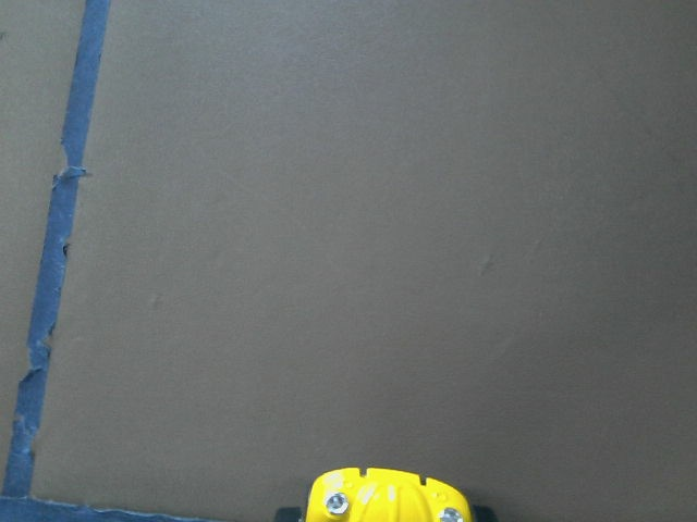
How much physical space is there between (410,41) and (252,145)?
0.248 feet

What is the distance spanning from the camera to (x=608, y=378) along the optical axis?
0.607 feet

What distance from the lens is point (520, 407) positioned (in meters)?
0.18

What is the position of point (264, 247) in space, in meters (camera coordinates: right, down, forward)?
(-0.032, -0.006, 0.193)

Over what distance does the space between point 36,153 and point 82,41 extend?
0.05m

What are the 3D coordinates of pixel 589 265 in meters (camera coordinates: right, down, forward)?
(0.091, 0.001, 0.191)

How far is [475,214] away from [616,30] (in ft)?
0.32

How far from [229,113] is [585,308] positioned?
0.16 m

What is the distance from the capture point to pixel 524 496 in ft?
0.59

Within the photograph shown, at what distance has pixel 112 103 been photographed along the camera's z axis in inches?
7.93

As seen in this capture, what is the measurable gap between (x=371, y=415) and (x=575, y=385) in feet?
0.25

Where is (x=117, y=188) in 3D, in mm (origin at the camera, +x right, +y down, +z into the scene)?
(-90, -29, 197)

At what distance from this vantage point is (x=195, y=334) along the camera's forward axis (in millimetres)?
189

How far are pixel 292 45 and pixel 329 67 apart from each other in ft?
0.06

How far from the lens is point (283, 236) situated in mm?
194

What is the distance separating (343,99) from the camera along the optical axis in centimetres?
20.0

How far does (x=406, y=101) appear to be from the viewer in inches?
7.87

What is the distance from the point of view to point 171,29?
205 mm
